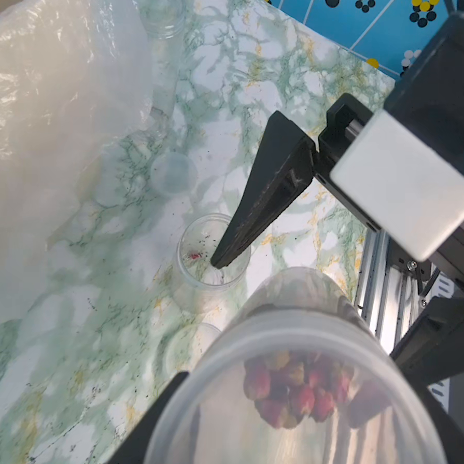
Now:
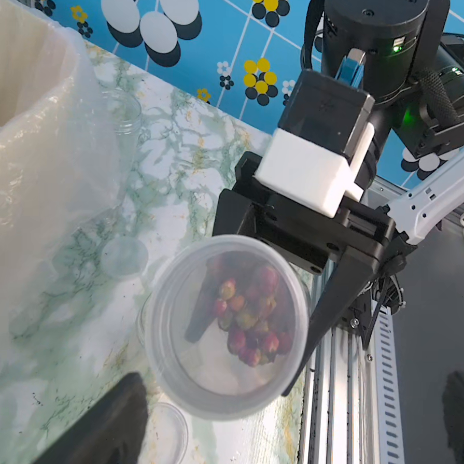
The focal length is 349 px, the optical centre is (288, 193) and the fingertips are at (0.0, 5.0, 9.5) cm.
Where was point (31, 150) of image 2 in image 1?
[26, 57]
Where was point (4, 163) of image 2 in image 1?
out of view
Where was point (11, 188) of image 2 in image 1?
[3, 107]
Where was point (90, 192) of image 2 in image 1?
[113, 111]
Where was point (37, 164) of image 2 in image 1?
[35, 76]
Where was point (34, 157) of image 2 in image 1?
[31, 67]
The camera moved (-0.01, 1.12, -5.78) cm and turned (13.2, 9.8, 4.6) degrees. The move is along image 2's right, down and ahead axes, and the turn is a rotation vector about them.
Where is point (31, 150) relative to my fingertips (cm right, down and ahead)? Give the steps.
Same point in image 1: (26, 57)
Lens distortion: small
Corrected for the turn = (26, 57) rotated by (-13.2, -9.8, -4.6) degrees = (-70, 155)
Parallax in x = -70 − 31 = -101 px
Pixels from centre = -70 − 288 = -358 px
Depth = (focal length × move right − pixels from centre × move ahead) / parallax = (349 × (-0.01) − (-358) × (-5.78)) / (-101) = (-3.49 − 2069.24) / (-101) = -2072.73 / (-101) = 20.5 cm
Right of the camera ≈ -15.2 cm
Down from the camera ≈ -2.4 cm
Offset = (right, down, depth) − fingertips = (-15.2, -2.4, 20.5) − (0.0, 5.0, 9.5) = (-15.2, -7.4, 11.0) cm
Between the fingers? no
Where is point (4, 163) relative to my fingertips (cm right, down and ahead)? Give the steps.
Same point in image 1: out of view, so can't triangulate
Depth ≈ 18.7 cm
Right of the camera = (x − centre x) × depth / focal length = (4 − 288) × 18.7 / 349 = -15.2 cm
Down from the camera = (y − centre y) × depth / focal length = (163 − 193) × 18.7 / 349 = -1.6 cm
Offset = (right, down, depth) − fingertips = (-15.2, -1.6, 18.7) − (0.0, 5.0, 9.5) = (-15.2, -6.6, 9.2) cm
Between the fingers? no
